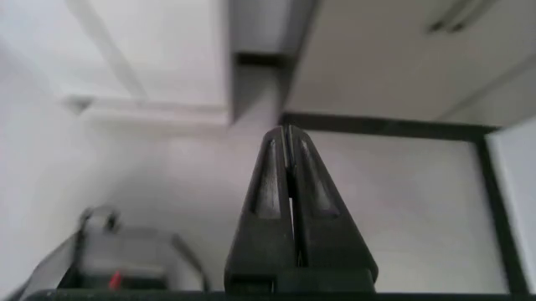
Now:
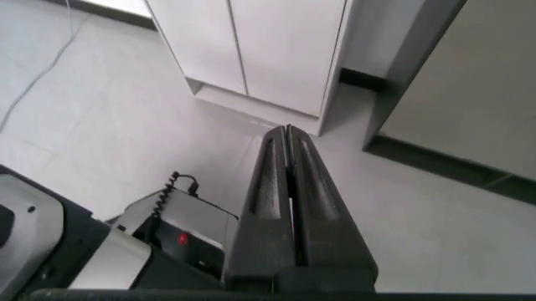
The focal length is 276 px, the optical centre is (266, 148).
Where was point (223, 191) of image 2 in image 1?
[149, 207]
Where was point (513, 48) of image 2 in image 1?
[370, 16]
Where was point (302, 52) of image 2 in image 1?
[188, 47]
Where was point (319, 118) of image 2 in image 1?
[227, 107]
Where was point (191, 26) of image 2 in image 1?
[49, 39]
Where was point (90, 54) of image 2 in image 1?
out of view
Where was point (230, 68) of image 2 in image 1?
[116, 77]
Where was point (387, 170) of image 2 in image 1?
hidden
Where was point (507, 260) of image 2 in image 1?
[407, 185]
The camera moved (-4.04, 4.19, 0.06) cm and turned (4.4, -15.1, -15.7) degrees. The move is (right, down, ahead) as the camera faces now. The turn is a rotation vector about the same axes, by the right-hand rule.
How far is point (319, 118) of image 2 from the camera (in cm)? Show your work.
In image 1: (227, 107)
Lens distortion: small
Corrected for the turn = (227, 107) rotated by (-4.4, 15.1, 15.7) degrees = (309, 129)
Disparity in y = 129 - 118 = 11 px
Pixels from centre = 129 - 148 = -19 px
Depth = (focal length · move down - pixels from centre · move ahead) / disparity = (276 · 4.19 - (-19) · 0.06) / 11 = (1156.44 - (-1.14)) / 11 = 1157.58 / 11 = 105.2 cm
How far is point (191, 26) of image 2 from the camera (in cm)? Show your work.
In image 1: (49, 39)
Lens distortion: small
Corrected for the turn = (49, 39) rotated by (-4.4, 15.1, 15.7) degrees = (179, 39)
Disparity in y = 39 - 26 = 13 px
Pixels from centre = 39 - 148 = -109 px
Depth = (focal length · move down - pixels from centre · move ahead) / disparity = (276 · 4.19 - (-109) · 0.06) / 13 = (1156.44 - (-6.54)) / 13 = 1162.98 / 13 = 89.5 cm
